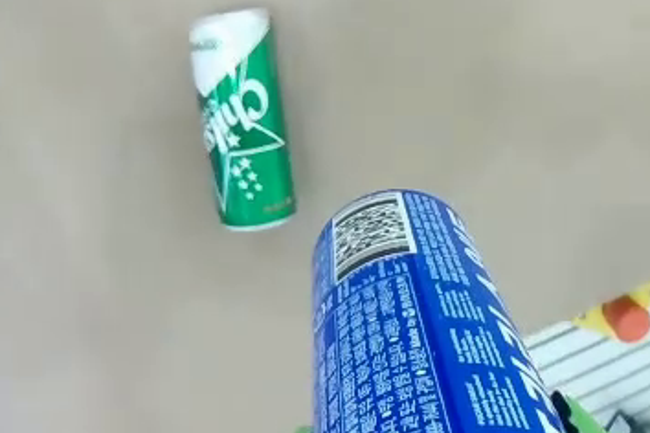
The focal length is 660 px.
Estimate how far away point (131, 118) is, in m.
0.41
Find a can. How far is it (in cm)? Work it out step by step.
Pixel: (234, 59)
Endpoints: (204, 126), (282, 114)
Size in the image = √((282 − 204)² + (126 − 114)²) = 79 px
Physical size ≈ 4.8 cm
Depth = focal length × physical size ÷ size in the image = 660 × 4.8 ÷ 79 = 40.1 cm
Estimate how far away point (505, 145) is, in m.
0.46
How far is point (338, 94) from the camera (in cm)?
43.1
